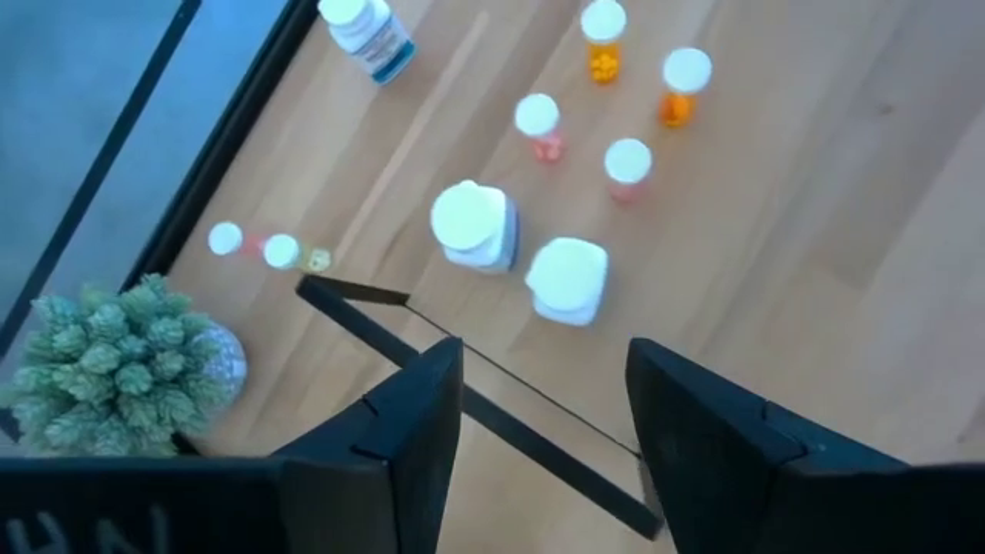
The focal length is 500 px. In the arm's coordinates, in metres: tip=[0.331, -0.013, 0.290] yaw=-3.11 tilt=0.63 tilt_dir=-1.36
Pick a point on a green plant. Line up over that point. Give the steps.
Green plant: at (114, 387)
Where the gripper would land: (559, 403)
Error right in the picture ≈ -0.306 m
Error up in the picture ≈ 0.009 m
Picture right, in the arm's axes = (cos(yaw), sin(yaw)) = (cos(-3.11), sin(-3.11)) = (-1.000, -0.032)
Picture up, in the arm's axes = (-sin(yaw), cos(yaw)) = (0.032, -1.000)
Move = error right × picture right + error up × picture up = -0.306 × (-1.000, -0.032) + 0.009 × (0.032, -1.000) = (0.306, 0.001) m
Goal = tip + move = (0.331, -0.013) + (0.306, 0.001) = (0.637, -0.012) m
Distance to move = √(0.306² + 0.001²) = 0.306 m
Lined up already (within 0.02 m)? 0.306 ≥ 0.02, so no
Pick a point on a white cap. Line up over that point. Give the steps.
White cap: at (539, 114)
Where the gripper would land: (559, 403)
Error right in the picture ≈ -0.006 m
Error up in the picture ≈ 0.171 m
Picture right, in the arm's axes = (cos(yaw), sin(yaw)) = (cos(-3.11), sin(-3.11)) = (-1.000, -0.032)
Picture up, in the arm's axes = (-sin(yaw), cos(yaw)) = (0.032, -1.000)
Move = error right × picture right + error up × picture up = -0.006 × (-1.000, -0.032) + 0.171 × (0.032, -1.000) = (0.011, -0.171) m
Goal = tip + move = (0.331, -0.013) + (0.011, -0.171) = (0.342, -0.184) m
Distance to move = √(0.011² + (-0.171)²) = 0.171 m
Lined up already (within 0.02 m)? 0.171 ≥ 0.02, so no
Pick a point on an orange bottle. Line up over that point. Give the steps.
Orange bottle: at (688, 62)
Where the gripper would land: (559, 403)
Error right in the picture ≈ 0.083 m
Error up in the picture ≈ 0.190 m
Picture right, in the arm's axes = (cos(yaw), sin(yaw)) = (cos(-3.11), sin(-3.11)) = (-1.000, -0.032)
Picture up, in the arm's axes = (-sin(yaw), cos(yaw)) = (0.032, -1.000)
Move = error right × picture right + error up × picture up = 0.083 × (-1.000, -0.032) + 0.190 × (0.032, -1.000) = (-0.077, -0.193) m
Goal = tip + move = (0.331, -0.013) + (-0.077, -0.193) = (0.254, -0.206) m
Distance to move = √((-0.077)² + (-0.193)²) = 0.208 m
Lined up already (within 0.02 m)? 0.208 ≥ 0.02, so no
